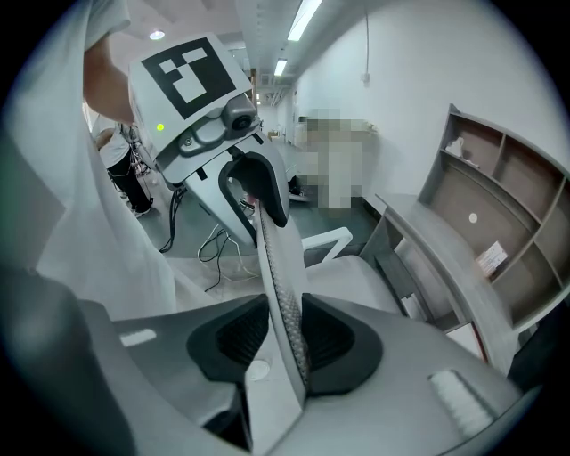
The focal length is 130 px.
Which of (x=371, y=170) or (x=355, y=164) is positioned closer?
(x=355, y=164)

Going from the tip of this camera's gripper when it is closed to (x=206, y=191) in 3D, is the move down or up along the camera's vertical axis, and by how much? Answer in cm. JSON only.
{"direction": "up", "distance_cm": 8.5}

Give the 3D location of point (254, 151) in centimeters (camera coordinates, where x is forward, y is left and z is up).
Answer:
(12.8, 3.3, 8.0)

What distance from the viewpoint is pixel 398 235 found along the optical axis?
0.77m

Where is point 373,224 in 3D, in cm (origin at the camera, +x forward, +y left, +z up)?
(109.8, -80.0, 3.1)

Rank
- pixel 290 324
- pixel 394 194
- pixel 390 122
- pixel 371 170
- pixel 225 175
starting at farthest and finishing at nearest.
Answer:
pixel 371 170 > pixel 390 122 > pixel 394 194 > pixel 225 175 > pixel 290 324

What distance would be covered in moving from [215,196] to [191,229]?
46.79 inches

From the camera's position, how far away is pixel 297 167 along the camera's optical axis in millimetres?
2298

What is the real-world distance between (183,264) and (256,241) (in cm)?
104.2

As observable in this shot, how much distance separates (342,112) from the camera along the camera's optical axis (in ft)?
4.40

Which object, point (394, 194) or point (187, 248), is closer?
point (394, 194)

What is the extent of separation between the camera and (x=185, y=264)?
842 mm

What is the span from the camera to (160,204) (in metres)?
1.39

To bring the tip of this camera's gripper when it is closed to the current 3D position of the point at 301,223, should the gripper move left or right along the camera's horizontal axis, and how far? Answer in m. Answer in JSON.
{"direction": "right", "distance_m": 0.139}

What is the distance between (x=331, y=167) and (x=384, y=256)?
822 mm

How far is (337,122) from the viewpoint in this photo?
1024 mm

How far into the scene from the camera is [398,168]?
81.9cm

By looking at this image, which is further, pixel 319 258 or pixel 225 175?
pixel 319 258

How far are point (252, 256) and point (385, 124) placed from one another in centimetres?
151.7

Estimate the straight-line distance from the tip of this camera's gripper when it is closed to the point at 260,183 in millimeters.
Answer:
120

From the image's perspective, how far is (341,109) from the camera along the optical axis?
1.33 m

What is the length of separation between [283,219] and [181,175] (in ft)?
0.37

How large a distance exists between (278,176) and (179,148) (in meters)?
0.10

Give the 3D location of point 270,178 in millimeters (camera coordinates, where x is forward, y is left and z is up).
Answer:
(144, 17, 55)

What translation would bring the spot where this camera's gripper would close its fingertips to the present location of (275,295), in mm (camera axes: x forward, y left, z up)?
(2, 1, -4)

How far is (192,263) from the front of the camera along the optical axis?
0.84m

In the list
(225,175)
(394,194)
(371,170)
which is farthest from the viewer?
(371,170)
